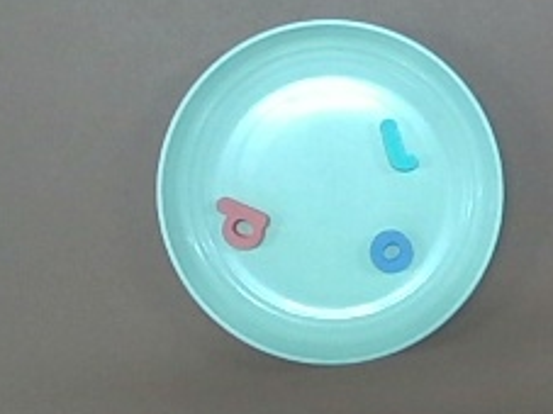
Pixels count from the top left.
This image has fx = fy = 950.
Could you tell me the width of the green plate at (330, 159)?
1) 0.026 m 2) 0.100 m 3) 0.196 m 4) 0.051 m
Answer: 3) 0.196 m
